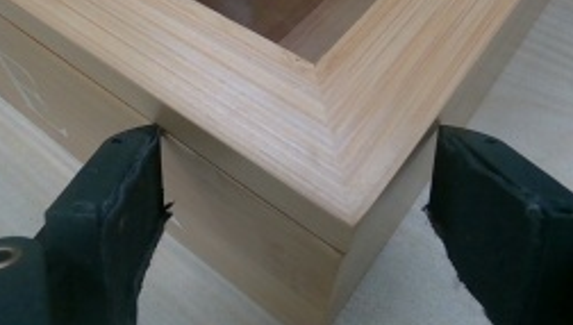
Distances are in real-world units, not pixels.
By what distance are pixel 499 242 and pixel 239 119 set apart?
4.4 cm

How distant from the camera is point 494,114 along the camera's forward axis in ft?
0.649

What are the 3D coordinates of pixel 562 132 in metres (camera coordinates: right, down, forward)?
(0.105, -0.012, 0.195)

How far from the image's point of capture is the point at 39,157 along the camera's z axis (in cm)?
18.3

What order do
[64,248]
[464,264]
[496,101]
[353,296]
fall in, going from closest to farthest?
[64,248], [464,264], [353,296], [496,101]

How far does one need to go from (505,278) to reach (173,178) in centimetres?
6.5

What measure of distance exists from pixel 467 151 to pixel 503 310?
2.5 centimetres

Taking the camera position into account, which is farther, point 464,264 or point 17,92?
point 17,92

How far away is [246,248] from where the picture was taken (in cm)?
10.8

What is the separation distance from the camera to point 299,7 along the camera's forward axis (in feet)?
0.682

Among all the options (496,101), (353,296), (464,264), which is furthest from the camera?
(496,101)

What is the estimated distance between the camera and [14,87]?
16.7 centimetres

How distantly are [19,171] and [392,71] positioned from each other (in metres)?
0.153

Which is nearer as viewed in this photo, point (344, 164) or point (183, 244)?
point (344, 164)

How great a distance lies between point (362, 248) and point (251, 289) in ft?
0.220

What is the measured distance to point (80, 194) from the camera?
0.226ft

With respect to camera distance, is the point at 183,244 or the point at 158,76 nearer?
the point at 158,76

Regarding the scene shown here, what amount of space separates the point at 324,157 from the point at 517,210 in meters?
0.028

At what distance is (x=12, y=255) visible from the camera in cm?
6.2

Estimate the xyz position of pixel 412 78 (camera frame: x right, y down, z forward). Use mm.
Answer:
(21, -14, 84)

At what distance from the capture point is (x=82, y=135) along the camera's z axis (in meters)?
0.149

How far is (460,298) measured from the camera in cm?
16.0

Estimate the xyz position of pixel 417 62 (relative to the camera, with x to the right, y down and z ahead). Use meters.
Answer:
(0.022, -0.017, 0.086)
